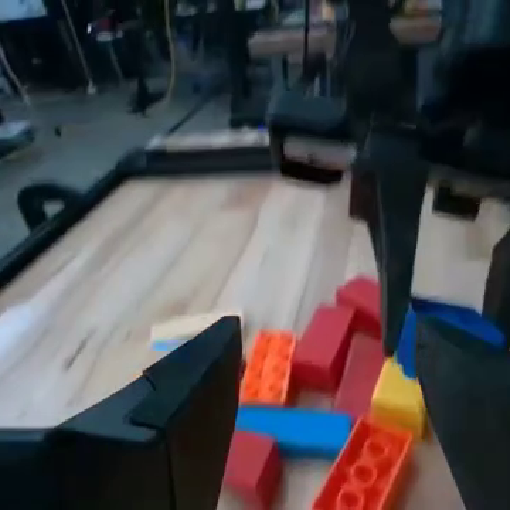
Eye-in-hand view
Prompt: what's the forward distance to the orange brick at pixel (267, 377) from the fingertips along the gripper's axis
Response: around 16 cm

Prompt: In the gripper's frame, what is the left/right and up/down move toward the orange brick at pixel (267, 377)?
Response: left: 2 cm, then down: 12 cm

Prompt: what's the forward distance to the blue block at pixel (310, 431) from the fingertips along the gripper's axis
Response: around 12 cm

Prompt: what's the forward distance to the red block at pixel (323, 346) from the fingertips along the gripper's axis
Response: around 17 cm

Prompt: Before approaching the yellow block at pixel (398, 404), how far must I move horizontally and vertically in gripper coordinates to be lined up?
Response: right: 5 cm, then down: 11 cm

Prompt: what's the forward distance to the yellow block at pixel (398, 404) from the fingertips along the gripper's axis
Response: around 12 cm

